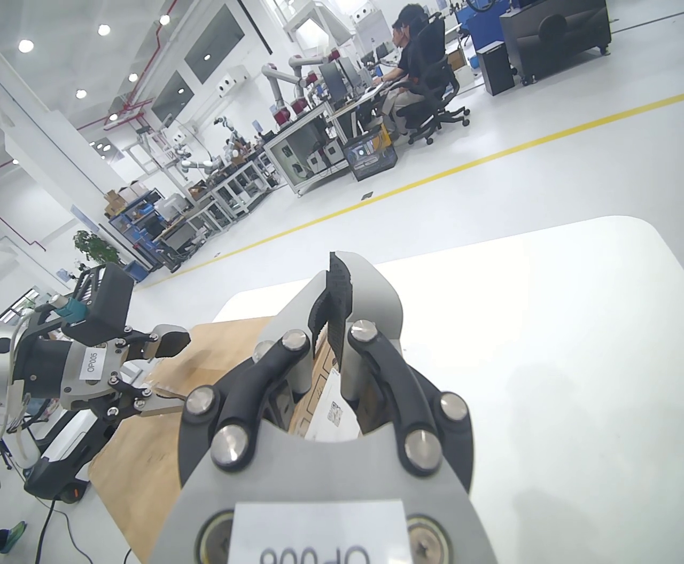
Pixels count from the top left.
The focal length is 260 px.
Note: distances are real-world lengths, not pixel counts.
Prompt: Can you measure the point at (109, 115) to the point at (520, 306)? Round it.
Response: 8.2 metres

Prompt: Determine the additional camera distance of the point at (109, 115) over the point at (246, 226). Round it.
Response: 1.2 metres

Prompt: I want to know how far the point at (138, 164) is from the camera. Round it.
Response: 5.6 metres

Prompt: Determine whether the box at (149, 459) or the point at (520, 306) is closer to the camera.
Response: The box at (149, 459)

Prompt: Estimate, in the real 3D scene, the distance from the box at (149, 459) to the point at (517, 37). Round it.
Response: 3.7 metres

